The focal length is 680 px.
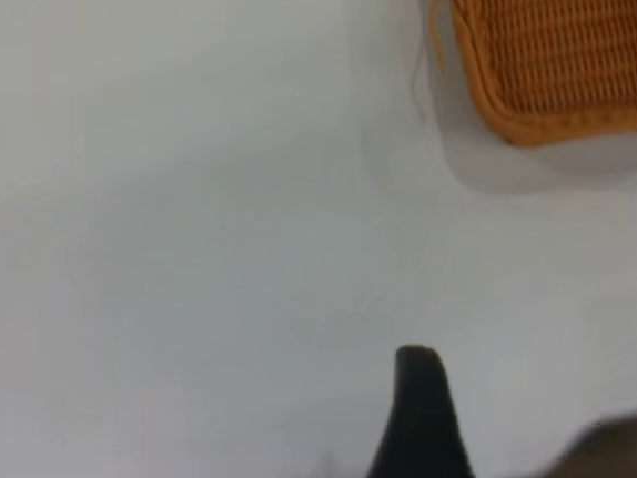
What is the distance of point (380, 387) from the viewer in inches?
18.73

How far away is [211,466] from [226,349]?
80 mm

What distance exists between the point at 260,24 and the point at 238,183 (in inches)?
5.57

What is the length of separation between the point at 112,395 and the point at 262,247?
151 millimetres

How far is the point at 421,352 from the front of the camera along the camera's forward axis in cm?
47.9

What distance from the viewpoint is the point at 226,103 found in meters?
0.55

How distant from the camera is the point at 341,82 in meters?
0.55

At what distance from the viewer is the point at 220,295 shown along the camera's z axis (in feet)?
1.66

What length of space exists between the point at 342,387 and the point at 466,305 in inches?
4.18

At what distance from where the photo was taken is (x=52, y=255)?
1.735ft

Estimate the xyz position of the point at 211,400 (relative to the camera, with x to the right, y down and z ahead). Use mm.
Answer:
(-76, 115, 485)

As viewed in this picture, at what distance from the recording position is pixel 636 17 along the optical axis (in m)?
0.53

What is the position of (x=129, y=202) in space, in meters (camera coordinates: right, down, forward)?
(-0.148, -0.029, 0.535)

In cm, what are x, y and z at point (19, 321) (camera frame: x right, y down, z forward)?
(-22.4, 6.2, 51.6)

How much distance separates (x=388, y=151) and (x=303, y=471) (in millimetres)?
244

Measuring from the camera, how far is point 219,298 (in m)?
0.51

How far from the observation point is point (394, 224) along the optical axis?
509 mm

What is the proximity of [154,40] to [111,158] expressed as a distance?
109 millimetres
